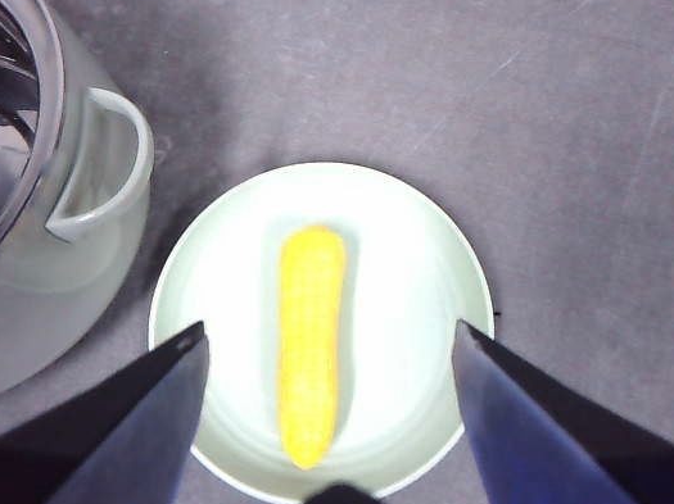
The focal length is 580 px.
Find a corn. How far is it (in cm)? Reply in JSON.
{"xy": [312, 263], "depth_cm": 33.0}
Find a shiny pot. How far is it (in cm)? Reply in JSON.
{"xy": [32, 158], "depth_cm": 24.7}
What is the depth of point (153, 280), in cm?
37.2
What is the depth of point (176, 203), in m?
0.388
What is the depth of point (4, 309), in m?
0.259
